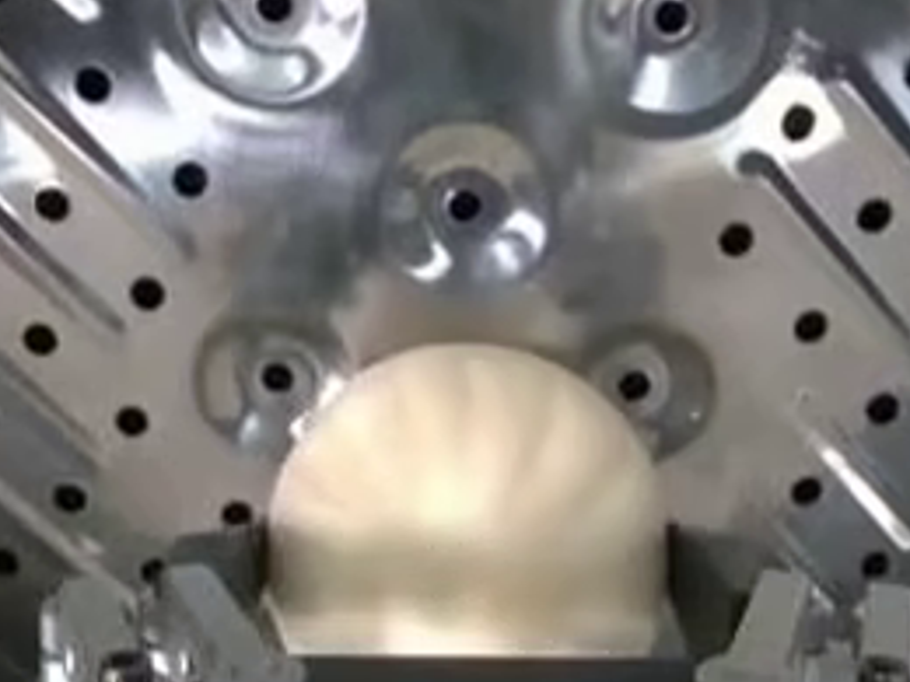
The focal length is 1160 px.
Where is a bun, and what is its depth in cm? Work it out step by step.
Pixel: (463, 512)
Endpoints: (274, 500), (659, 500)
Apparent size = 659 − 274 = 385 px
Real size ≈ 7.8 cm
Depth = focal length × real size ÷ apparent size = 1160 × 7.8 ÷ 385 = 23.5 cm
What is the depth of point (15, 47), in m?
0.214
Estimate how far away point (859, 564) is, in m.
0.250
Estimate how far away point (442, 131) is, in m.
0.218
